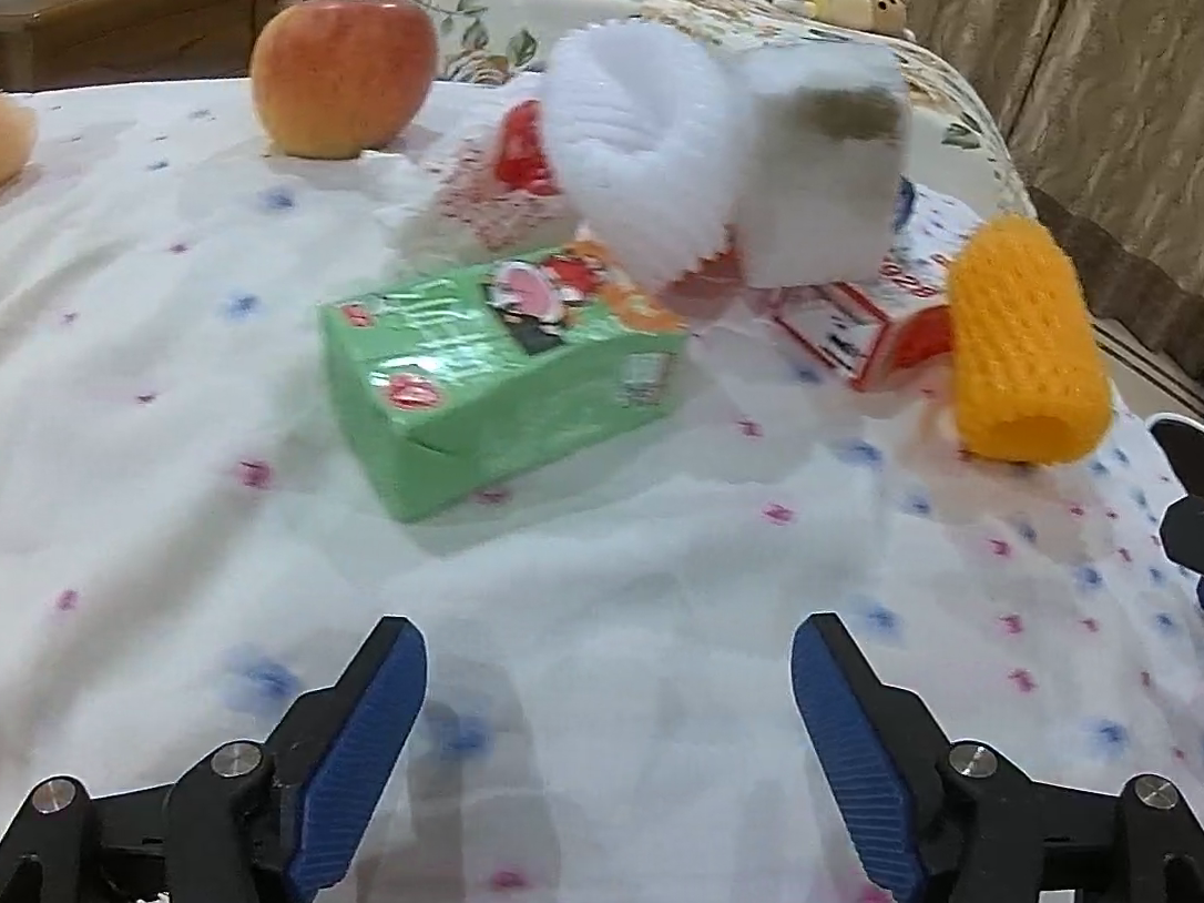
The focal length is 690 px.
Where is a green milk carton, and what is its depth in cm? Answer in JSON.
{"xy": [466, 378], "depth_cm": 15.0}
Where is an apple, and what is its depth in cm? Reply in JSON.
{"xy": [343, 68], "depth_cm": 24.6}
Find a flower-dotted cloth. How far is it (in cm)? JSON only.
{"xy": [65, 514], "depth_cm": 12.8}
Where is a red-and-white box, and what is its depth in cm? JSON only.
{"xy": [878, 328], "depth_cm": 21.2}
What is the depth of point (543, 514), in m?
0.16
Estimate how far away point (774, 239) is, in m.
0.20
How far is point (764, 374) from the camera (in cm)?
22.0
